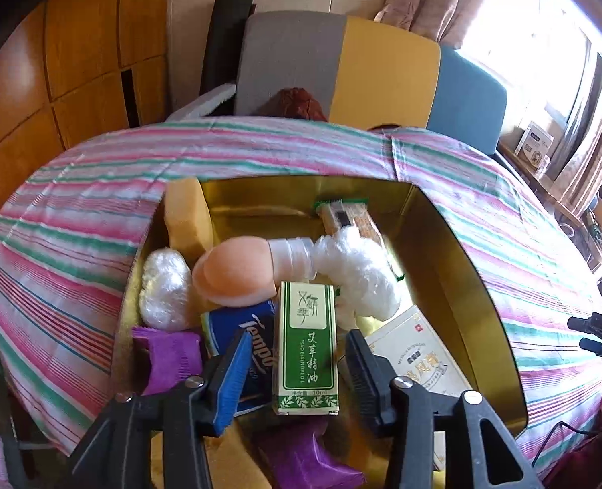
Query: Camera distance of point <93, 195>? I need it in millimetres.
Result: The depth is 283 millimetres.
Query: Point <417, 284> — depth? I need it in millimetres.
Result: Close to 229 millimetres.
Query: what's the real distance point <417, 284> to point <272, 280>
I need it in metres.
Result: They're about 0.150 metres apart.
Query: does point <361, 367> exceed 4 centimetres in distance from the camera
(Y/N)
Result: Y
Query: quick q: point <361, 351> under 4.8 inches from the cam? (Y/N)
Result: Y
